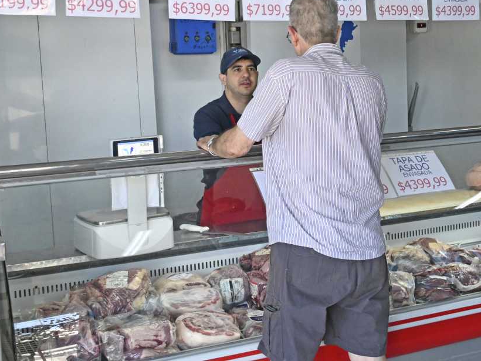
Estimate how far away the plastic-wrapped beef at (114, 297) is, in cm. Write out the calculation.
Endpoints: (86, 300), (151, 284)
Physical size ~ 25.5 cm
Size in pixels = sqrt((151 - 86)**2 + (300 - 284)**2) = 67 px
Focal length ~ 690 px
Depth = focal length * physical size / size in pixels = 690 * 25.5 / 67 = 262.6 cm
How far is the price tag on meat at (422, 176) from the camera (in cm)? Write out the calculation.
Endpoints: (383, 173), (443, 165)
Physical size ~ 28.8 cm
Size in pixels = sqrt((443 - 383)**2 + (173 - 165)**2) = 61 px
Depth = focal length * physical size / size in pixels = 690 * 28.8 / 61 = 325.8 cm
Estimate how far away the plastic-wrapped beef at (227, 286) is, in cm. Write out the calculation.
Endpoints: (223, 266), (236, 306)
Physical size ~ 17.7 cm
Size in pixels = sqrt((236 - 223)**2 + (306 - 266)**2) = 42 px
Depth = focal length * physical size / size in pixels = 690 * 17.7 / 42 = 290.8 cm
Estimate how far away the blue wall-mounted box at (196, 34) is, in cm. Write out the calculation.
Endpoints: (169, 36), (216, 36)
Physical size ~ 39.5 cm
Size in pixels = 216 - 169 = 47 px
Depth = focal length * physical size / size in pixels = 690 * 39.5 / 47 = 579.9 cm
